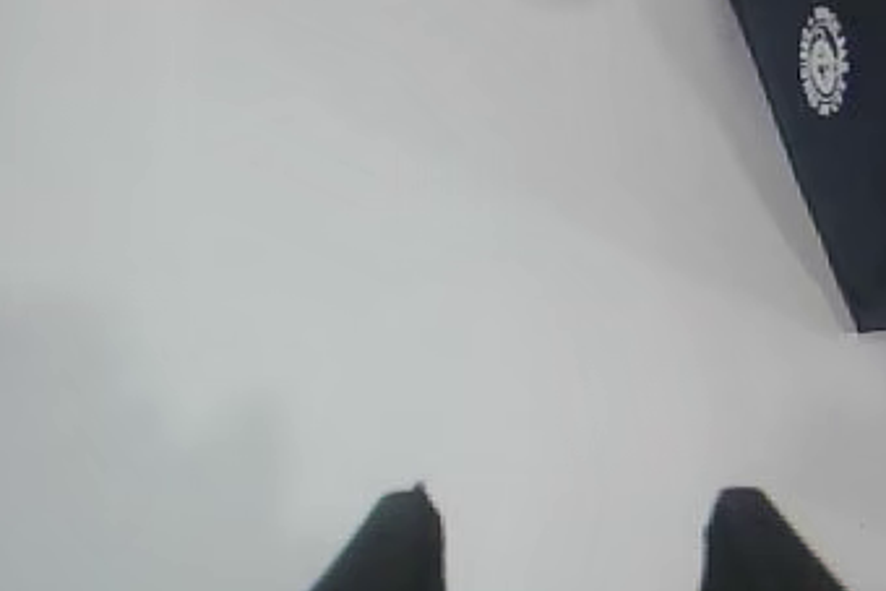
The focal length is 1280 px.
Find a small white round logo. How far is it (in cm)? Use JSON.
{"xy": [827, 63], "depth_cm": 42.2}
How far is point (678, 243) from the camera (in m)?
0.451
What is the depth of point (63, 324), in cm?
42.8
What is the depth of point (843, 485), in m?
0.394
